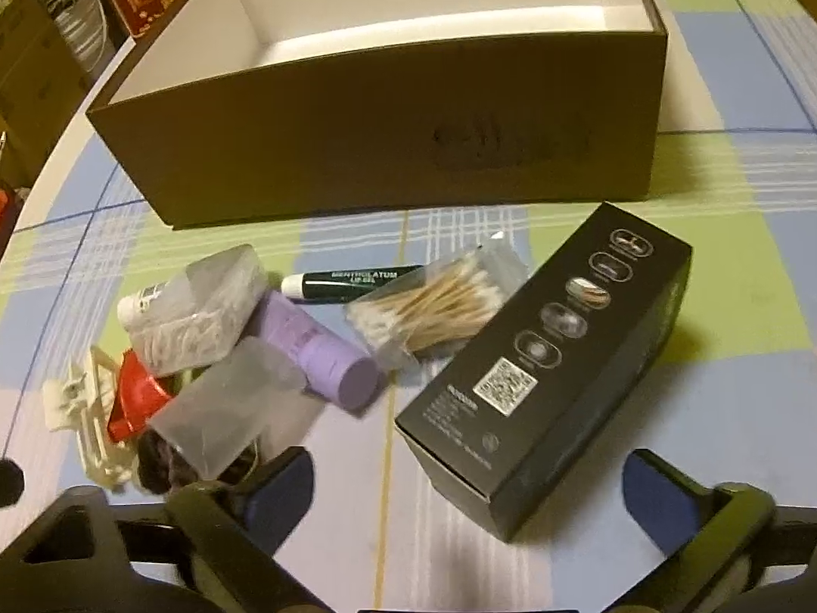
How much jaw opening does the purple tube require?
Around 2.4 centimetres across.
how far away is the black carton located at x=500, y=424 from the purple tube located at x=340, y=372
roughly 10.5 centimetres
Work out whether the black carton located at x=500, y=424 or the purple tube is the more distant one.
Probably the purple tube.
